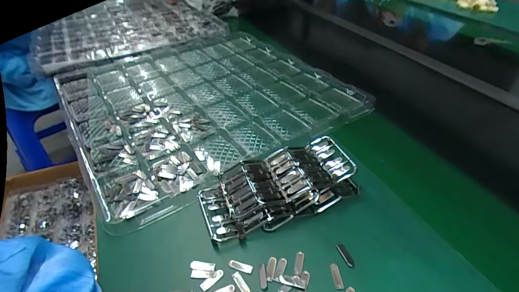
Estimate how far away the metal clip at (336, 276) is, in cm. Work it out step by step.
Endpoints: (333, 263), (340, 290)
Physical size ≈ 3.0 cm
Size in the image = √((340 - 333)² + (290 - 263)²) = 28 px
Focal length ≈ 290 px
Depth = focal length · physical size / size in the image = 290 · 3.0 / 28 = 31.1 cm
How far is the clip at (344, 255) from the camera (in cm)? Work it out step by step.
Endpoints: (338, 243), (353, 267)
Physical size ≈ 3.3 cm
Size in the image = √((353 - 338)² + (267 - 243)²) = 28 px
Depth = focal length · physical size / size in the image = 290 · 3.3 / 28 = 34.2 cm
